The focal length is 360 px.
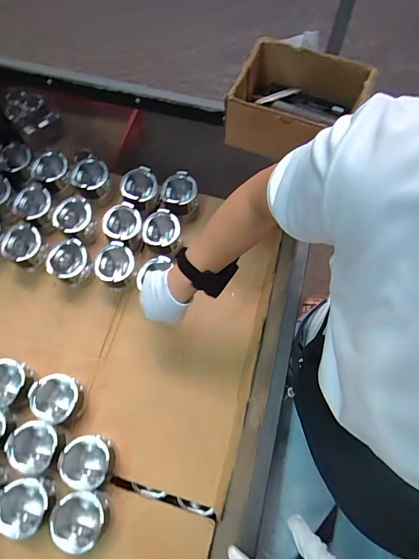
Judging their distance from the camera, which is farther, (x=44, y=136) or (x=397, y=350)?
(x=44, y=136)

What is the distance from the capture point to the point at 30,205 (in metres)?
0.824

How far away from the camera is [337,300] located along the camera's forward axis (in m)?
0.287

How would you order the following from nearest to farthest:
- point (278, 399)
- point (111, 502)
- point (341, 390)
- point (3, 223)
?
point (341, 390) < point (278, 399) < point (111, 502) < point (3, 223)

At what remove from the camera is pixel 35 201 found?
32.48 inches

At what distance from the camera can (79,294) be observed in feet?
2.623

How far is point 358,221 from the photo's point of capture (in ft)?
0.756

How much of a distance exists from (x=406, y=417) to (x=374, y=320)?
73mm

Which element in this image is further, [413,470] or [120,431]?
[120,431]

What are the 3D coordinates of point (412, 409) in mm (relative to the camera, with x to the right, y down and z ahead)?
(140, 89, 246)

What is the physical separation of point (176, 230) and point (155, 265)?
0.299ft

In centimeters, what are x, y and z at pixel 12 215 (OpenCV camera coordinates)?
(-44.8, -14.4, 81.4)

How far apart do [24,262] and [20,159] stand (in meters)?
0.277

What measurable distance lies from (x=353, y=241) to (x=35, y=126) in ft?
4.647

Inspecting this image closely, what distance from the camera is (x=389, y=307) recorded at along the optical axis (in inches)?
9.38

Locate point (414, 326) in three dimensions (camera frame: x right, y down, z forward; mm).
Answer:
(131, 30, 229)

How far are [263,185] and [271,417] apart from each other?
29.7cm

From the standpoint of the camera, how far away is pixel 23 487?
0.610 meters

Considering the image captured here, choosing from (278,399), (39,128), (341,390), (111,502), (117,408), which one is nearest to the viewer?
(341,390)

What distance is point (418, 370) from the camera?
9.23 inches

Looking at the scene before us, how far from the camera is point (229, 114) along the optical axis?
0.535 meters

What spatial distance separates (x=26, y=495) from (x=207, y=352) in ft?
1.365

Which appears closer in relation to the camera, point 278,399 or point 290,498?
point 278,399
